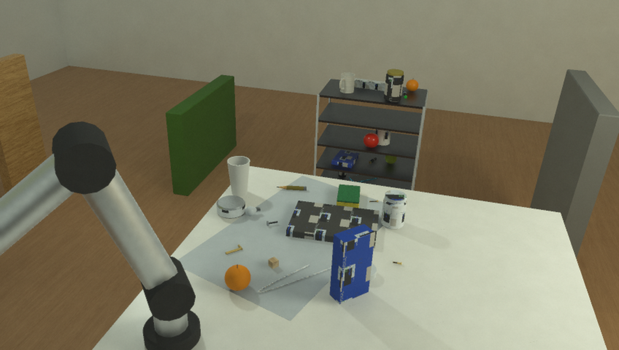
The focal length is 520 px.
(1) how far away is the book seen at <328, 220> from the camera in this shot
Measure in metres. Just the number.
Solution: 1.50
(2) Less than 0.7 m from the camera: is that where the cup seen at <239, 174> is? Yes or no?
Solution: No
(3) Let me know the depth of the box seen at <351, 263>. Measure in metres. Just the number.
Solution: 1.17
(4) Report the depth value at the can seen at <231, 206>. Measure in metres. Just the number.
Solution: 1.52
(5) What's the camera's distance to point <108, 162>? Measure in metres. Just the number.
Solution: 0.83
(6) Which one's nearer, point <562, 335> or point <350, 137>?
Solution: point <562, 335>
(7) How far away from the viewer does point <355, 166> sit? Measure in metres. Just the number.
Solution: 2.90
